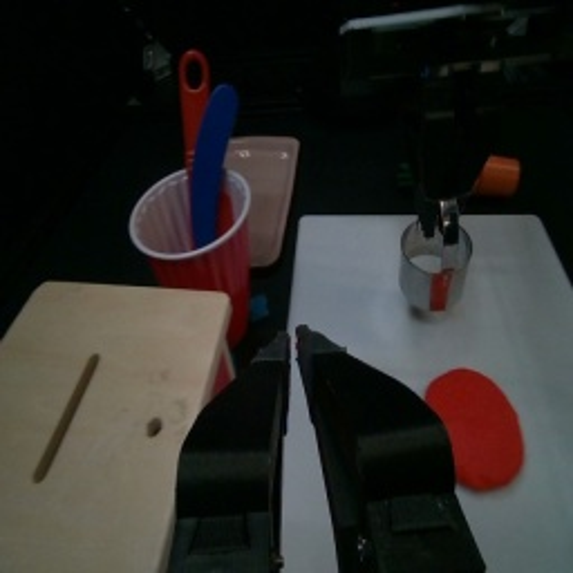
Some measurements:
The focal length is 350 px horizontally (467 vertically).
> Looking from the camera, how much further away is the surface at [124, 303] than the surface at [318, 388]?
A) 21.1cm B) 5.1cm C) 10.3cm D) 42.9cm
C) 10.3cm
> What's the depth to the surface at [332, 254]?
A) 37.9cm B) 25.2cm C) 16.8cm D) 57.0cm
A) 37.9cm
> What's the straight distance from the surface at [124, 303] over to the surface at [401, 307]?
A) 12.7cm B) 23.9cm
B) 23.9cm
> Tell which is farther away: the surface at [168, 238] or the surface at [318, 162].
A) the surface at [168, 238] B) the surface at [318, 162]
B) the surface at [318, 162]
> What is the Euclidean distance between the surface at [168, 238] and the surface at [332, 254]?
A) 25.6cm B) 7.4cm C) 16.9cm D) 11.1cm
C) 16.9cm
